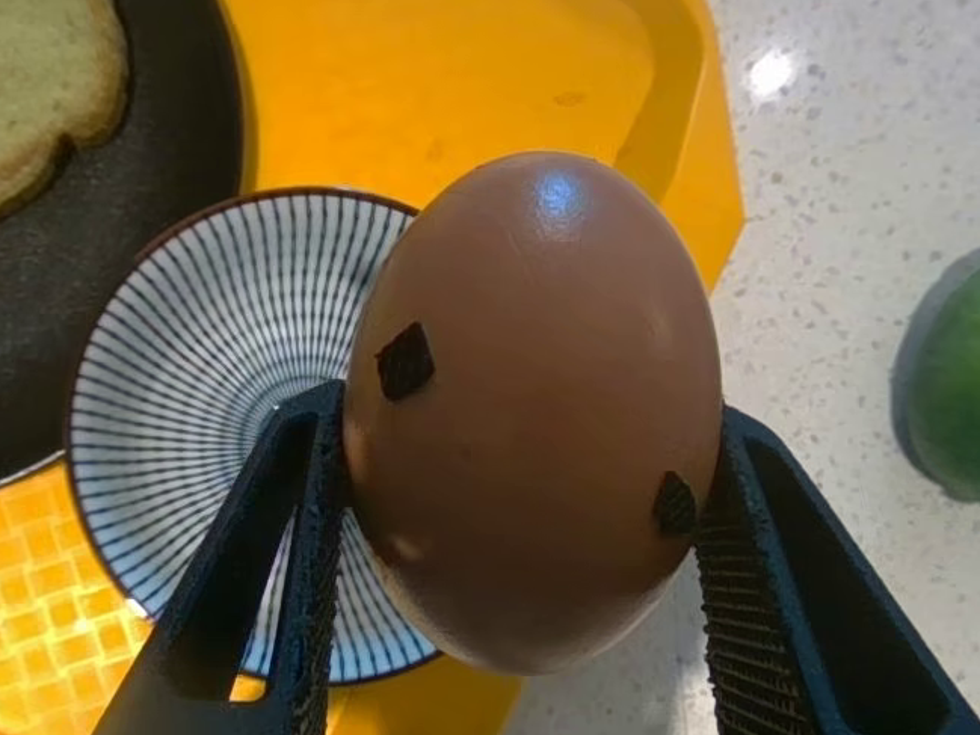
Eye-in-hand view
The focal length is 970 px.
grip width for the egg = 3.9 cm.
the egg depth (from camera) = 8.8 cm.
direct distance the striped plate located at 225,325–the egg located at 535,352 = 17.1 cm.
